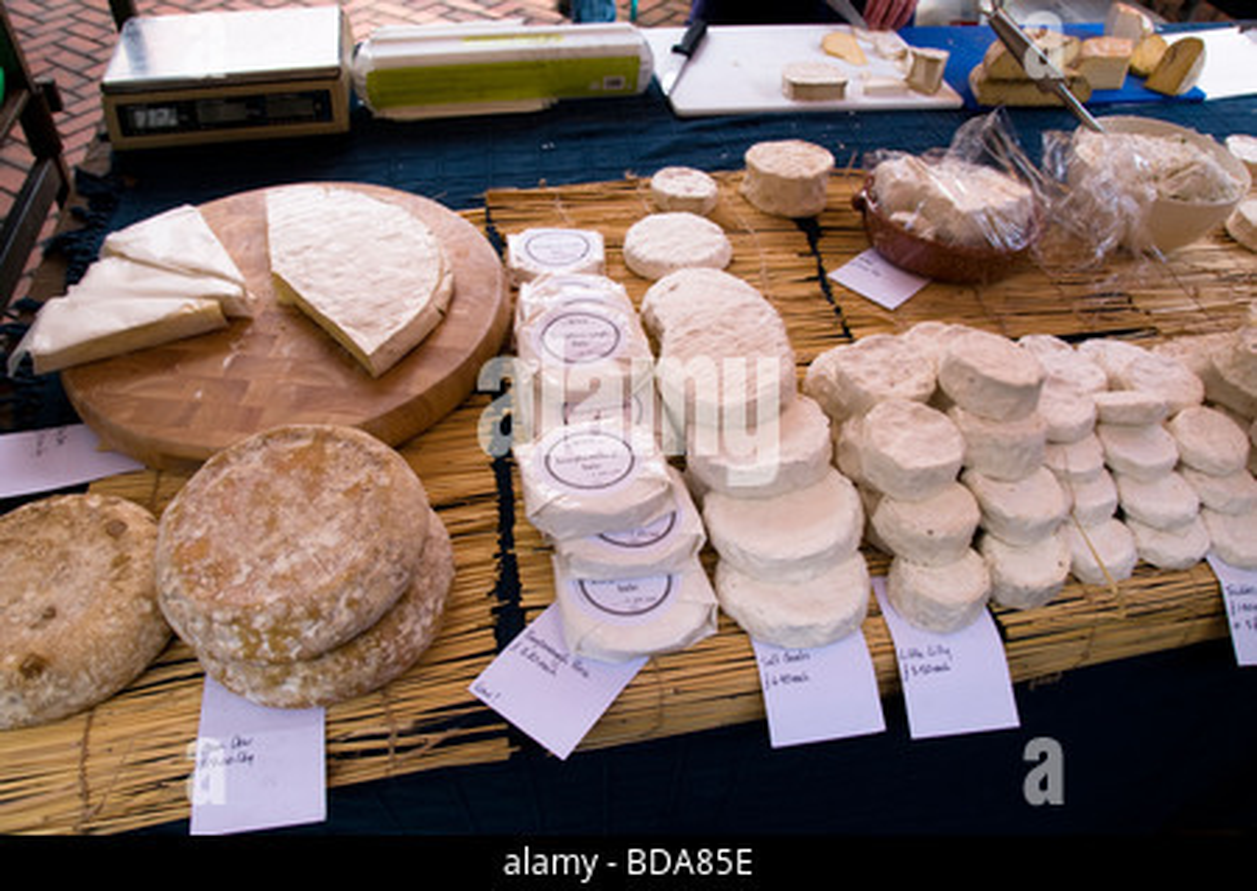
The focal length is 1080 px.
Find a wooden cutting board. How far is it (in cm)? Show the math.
Position in the image: (291, 358)
Endpoints: (79, 414), (509, 297)
Size in the image = sqrt((509 - 79)**2 + (414 - 297)**2) = 446 px
True size ~ 35.2 cm
Depth = focal length * true size / size in the image = 1080 * 35.2 / 446 = 85.2 cm
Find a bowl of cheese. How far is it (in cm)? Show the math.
Position in the image: (948, 219)
Endpoints: (853, 199), (1037, 236)
Size in the image = sqrt((1037 - 853)**2 + (236 - 199)**2) = 188 px
True size ~ 17.7 cm
Depth = focal length * true size / size in the image = 1080 * 17.7 / 188 = 101.7 cm
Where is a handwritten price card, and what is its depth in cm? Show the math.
Position in the image: (551, 685)
Endpoints: (481, 674), (615, 696)
Size in the image = sqrt((615 - 481)**2 + (696 - 674)**2) = 136 px
True size ~ 9.2 cm
Depth = focal length * true size / size in the image = 1080 * 9.2 / 136 = 73.1 cm
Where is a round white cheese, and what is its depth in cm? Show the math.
Position in the image: (786, 529)
Endpoints: (710, 537), (861, 520)
Size in the image = sqrt((861 - 710)**2 + (537 - 520)**2) = 152 px
True size ~ 10.7 cm
Depth = focal length * true size / size in the image = 1080 * 10.7 / 152 = 76.0 cm
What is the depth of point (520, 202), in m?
1.127
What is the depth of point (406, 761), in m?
0.713
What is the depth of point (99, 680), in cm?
69.0
